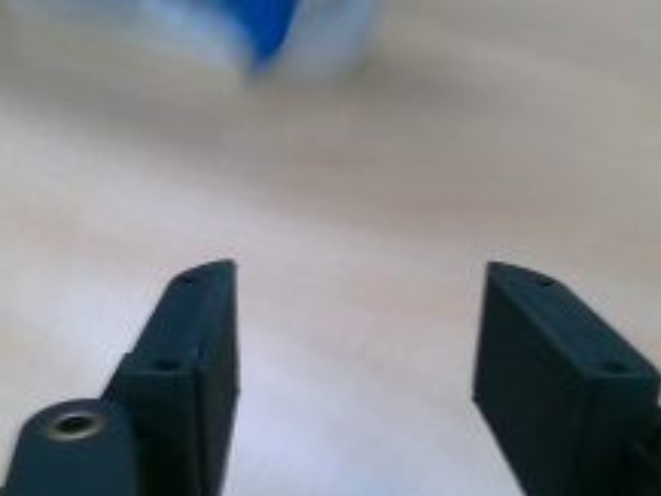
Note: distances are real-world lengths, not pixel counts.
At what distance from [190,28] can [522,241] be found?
15.3 centimetres

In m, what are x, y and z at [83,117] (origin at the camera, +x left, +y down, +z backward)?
(0.088, -0.047, -0.236)

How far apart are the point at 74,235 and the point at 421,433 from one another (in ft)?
0.385

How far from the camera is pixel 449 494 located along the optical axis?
15.1 cm

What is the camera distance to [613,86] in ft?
0.900

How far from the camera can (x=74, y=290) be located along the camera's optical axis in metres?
0.184

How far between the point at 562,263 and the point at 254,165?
0.338ft

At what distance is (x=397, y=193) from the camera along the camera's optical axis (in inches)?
8.68

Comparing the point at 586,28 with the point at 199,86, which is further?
the point at 586,28

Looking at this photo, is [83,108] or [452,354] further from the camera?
[83,108]

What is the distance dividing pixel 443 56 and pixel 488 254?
0.367 ft

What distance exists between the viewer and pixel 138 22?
269 millimetres

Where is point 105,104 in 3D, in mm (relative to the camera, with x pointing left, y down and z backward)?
(82, -52, -241)

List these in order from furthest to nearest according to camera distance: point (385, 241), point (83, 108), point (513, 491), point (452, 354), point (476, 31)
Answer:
point (476, 31), point (83, 108), point (385, 241), point (452, 354), point (513, 491)

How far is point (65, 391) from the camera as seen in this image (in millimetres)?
162

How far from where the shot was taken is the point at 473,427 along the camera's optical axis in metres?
0.163

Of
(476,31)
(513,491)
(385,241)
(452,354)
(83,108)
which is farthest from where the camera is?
(476,31)

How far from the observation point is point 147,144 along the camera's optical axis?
8.96 inches

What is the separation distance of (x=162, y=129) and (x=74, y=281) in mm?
72

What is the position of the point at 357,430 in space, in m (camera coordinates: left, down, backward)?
(-0.007, 0.045, -0.160)

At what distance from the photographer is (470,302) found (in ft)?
0.624

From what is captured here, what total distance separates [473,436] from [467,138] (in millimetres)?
118

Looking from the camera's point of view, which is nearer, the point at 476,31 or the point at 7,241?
the point at 7,241
